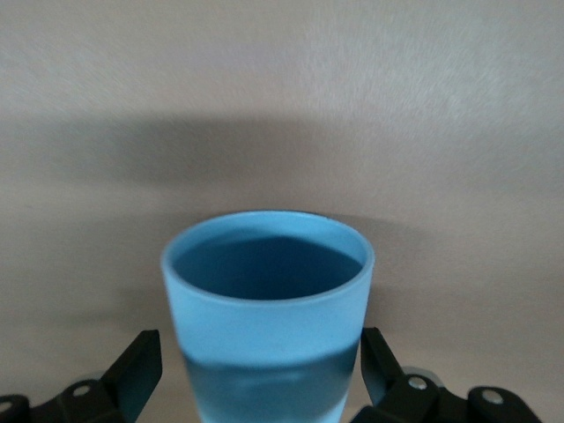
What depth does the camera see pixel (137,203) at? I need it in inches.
6.4

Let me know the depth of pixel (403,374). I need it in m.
0.112

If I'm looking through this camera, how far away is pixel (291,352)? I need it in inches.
4.4

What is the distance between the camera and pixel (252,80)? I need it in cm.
14.5

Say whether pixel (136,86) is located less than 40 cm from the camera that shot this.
Yes

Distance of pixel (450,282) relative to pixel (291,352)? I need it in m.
0.097

